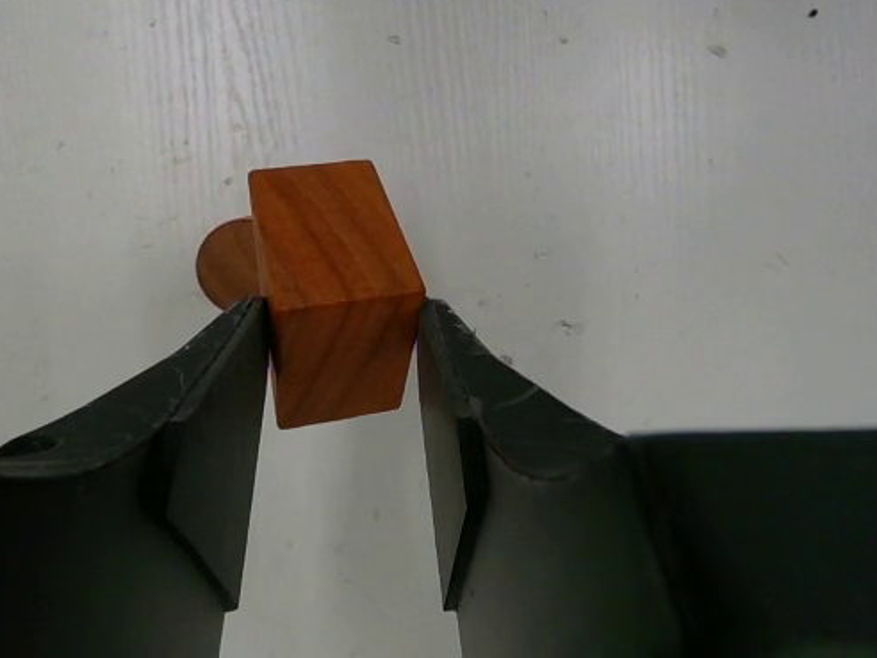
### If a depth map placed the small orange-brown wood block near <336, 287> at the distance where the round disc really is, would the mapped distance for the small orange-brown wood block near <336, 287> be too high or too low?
Too high

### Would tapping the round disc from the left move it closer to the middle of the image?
Yes

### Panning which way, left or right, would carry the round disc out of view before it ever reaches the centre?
Right

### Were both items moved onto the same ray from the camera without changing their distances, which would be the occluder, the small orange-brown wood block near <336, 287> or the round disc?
The small orange-brown wood block

